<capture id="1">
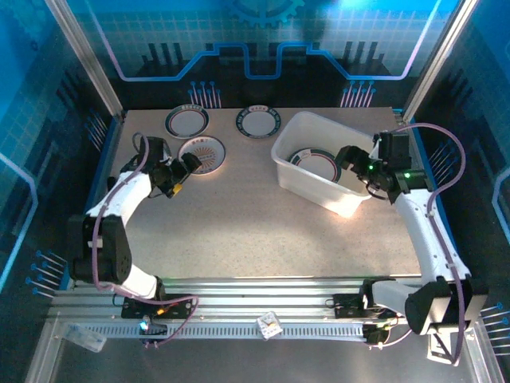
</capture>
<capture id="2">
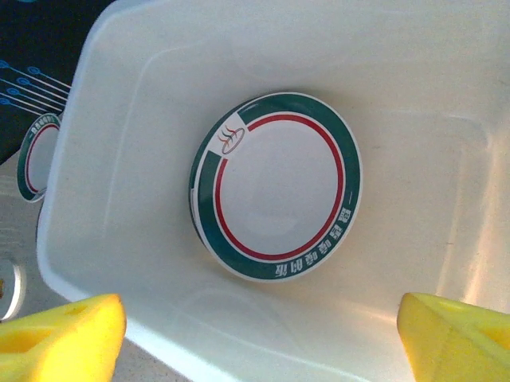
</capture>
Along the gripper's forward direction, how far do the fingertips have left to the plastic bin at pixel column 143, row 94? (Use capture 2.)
23.8 centimeters.
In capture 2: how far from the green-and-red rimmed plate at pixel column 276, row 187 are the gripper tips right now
22.5 centimeters.
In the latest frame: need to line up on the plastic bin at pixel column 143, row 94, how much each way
Left 10.9 centimeters / up 2.6 centimeters.
